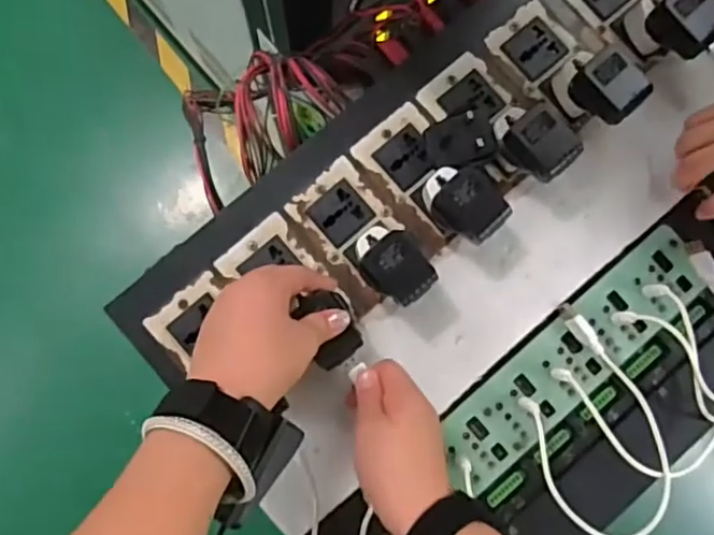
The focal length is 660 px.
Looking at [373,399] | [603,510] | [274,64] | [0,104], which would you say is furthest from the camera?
[0,104]

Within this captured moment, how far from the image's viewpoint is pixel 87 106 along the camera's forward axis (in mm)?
1522

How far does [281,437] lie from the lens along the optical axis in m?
0.41

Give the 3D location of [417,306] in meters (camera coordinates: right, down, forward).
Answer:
(0.047, 0.030, 0.505)

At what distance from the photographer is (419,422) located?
1.380 ft

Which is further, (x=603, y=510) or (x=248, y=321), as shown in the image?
(x=603, y=510)

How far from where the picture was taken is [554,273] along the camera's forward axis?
51.7cm

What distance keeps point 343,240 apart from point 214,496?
0.23 meters

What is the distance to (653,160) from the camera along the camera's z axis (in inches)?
21.09

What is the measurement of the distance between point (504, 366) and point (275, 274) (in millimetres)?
204

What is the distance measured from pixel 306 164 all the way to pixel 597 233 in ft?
0.78

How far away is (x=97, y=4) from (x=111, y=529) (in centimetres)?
142.0

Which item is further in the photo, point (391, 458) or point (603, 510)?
point (603, 510)

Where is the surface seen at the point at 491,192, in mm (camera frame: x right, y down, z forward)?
(97, -54, 472)

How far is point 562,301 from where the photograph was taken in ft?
1.68

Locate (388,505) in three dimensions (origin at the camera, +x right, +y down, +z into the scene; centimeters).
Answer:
(1.9, 14.4, 39.6)

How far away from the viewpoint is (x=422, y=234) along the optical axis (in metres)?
0.52

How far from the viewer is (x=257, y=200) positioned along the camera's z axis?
52.2 centimetres

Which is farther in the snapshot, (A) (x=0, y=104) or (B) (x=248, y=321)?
(A) (x=0, y=104)

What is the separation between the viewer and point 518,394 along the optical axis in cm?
51.2

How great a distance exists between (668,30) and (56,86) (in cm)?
133.1

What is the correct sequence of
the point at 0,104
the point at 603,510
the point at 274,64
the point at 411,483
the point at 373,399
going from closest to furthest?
the point at 411,483 → the point at 373,399 → the point at 603,510 → the point at 274,64 → the point at 0,104

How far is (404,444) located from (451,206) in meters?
0.17
